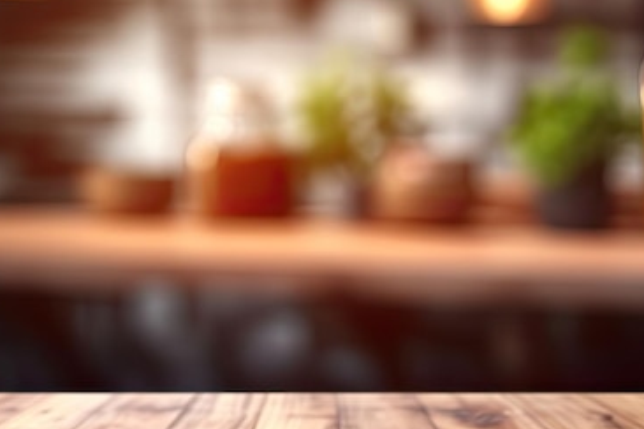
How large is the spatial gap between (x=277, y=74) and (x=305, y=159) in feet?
8.32

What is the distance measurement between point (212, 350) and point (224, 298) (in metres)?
0.26

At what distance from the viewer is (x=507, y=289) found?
5.28 feet

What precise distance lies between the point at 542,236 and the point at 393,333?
374 millimetres

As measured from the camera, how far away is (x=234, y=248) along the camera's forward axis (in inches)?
74.2

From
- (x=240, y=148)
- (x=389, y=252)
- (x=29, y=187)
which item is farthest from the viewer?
(x=29, y=187)

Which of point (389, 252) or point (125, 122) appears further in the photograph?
point (125, 122)

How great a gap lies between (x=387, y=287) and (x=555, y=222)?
52 centimetres

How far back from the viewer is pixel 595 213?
2.05 m

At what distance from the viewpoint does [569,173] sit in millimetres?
2023

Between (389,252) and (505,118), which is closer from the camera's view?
(389,252)

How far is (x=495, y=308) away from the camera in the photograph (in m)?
1.63

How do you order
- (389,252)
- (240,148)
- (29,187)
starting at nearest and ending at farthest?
1. (389,252)
2. (240,148)
3. (29,187)

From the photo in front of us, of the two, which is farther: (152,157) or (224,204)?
(152,157)

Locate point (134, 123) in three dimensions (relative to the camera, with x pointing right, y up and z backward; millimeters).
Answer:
(-782, 378, -4841)

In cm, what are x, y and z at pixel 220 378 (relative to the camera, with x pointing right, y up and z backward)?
(-19, -30, -209)

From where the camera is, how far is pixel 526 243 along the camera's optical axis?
1933 millimetres

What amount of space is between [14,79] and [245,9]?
3.18 ft

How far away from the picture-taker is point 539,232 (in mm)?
2096

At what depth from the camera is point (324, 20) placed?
483 centimetres

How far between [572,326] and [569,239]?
1.09 feet

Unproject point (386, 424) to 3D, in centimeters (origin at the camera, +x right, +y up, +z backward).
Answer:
(5, -17, -92)

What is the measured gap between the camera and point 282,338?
1893 millimetres
